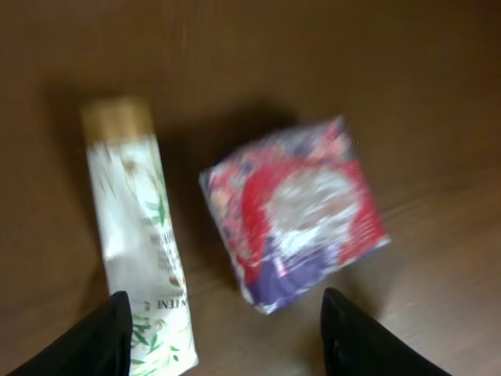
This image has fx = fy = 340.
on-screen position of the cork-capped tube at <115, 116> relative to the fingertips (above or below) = above
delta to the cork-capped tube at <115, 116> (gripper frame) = left: 7.2 centimetres, up: 1.8 centimetres, forward: 14.5 centimetres
